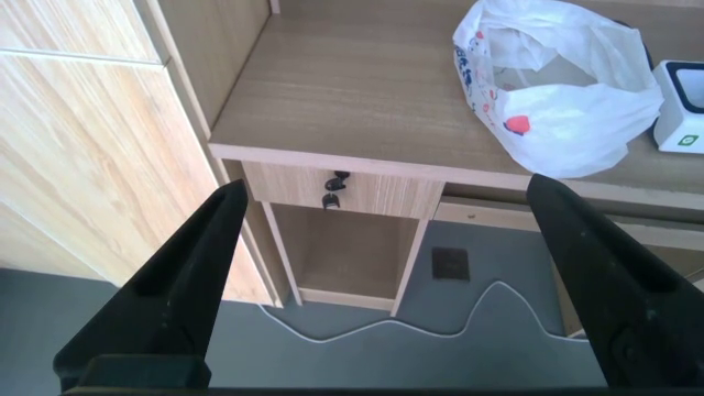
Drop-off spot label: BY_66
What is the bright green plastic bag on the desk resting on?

The plastic bag is white, not bright green, and it rests on a wooden desktop.

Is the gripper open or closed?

The gripper is open, with its two fingers spread wide apart.

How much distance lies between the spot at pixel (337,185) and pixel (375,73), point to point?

18.4 cm

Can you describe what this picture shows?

A gripper with two dark fingers faces a light wooden desk with a white plastic bag on top, a small drawer and open cubby below, and a pale cable running across the grey floor.

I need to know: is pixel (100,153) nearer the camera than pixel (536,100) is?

no

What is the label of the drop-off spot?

BY_66

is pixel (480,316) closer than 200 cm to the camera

yes

